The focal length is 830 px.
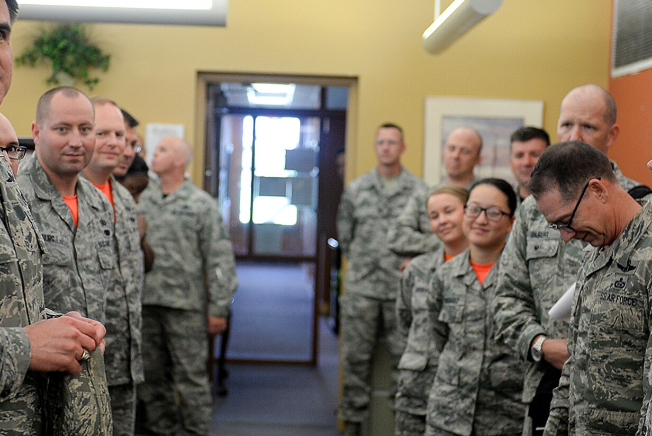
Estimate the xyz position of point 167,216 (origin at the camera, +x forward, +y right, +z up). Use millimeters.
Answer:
(4498, -861, 8)

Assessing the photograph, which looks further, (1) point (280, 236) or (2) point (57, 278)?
(1) point (280, 236)

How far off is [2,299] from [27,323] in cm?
8

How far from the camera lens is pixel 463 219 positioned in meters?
2.97

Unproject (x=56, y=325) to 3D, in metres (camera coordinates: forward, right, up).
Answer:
(1.41, -0.46, -0.18)

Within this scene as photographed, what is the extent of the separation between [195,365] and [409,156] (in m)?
2.23

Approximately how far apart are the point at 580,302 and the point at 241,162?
541 cm

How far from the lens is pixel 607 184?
79.3 inches

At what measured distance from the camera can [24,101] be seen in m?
5.64

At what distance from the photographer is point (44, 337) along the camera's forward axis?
54.5 inches

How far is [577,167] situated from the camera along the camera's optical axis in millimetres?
2017

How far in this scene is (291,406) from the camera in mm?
5812

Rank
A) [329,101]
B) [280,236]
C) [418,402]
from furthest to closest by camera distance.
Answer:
[329,101], [280,236], [418,402]

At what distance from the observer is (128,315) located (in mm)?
2884

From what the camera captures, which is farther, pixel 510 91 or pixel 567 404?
pixel 510 91

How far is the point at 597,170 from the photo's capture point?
2025mm

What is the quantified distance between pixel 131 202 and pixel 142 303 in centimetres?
98

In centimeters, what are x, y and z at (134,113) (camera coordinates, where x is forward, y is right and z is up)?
(570, -131, 71)

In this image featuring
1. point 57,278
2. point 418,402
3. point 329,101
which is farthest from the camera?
point 329,101

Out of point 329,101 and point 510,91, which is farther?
point 329,101

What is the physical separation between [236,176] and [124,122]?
3.82 metres

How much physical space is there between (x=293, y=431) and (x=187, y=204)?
1.68 metres

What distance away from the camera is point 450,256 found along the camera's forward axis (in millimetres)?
3171
